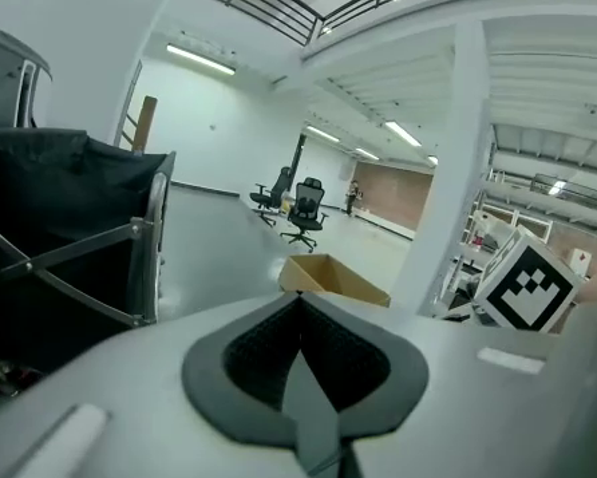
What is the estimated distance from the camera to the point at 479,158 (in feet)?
3.028

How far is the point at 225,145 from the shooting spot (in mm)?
3486

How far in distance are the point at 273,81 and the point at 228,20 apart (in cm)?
176.5

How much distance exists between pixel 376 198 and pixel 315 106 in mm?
2916

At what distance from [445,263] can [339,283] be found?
0.758 meters

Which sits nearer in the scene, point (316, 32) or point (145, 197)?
point (145, 197)

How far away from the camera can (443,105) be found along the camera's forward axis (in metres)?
2.295

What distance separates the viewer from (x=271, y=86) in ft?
11.036

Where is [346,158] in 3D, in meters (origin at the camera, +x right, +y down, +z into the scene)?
(1.329, -2.188, 5.180)

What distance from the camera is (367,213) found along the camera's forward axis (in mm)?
5408

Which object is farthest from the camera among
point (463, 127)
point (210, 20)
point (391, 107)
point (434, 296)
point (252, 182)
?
point (252, 182)

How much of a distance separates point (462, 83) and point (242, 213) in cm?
316.2

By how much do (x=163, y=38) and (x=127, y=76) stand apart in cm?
314.1

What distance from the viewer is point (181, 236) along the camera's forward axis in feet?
5.785

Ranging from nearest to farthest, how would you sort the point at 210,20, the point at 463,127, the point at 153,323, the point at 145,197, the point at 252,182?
1. the point at 145,197
2. the point at 153,323
3. the point at 463,127
4. the point at 210,20
5. the point at 252,182

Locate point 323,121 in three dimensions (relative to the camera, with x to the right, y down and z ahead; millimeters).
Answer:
(626, -2902, 4426)

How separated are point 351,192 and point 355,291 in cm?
438.3

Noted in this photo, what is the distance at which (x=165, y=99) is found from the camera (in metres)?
2.565

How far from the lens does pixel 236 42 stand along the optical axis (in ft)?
6.061

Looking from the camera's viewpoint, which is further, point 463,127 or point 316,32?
point 316,32

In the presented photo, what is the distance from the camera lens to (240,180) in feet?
13.009

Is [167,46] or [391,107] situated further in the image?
[391,107]

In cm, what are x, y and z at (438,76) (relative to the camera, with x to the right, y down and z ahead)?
(181.4, -195.5, 171.9)
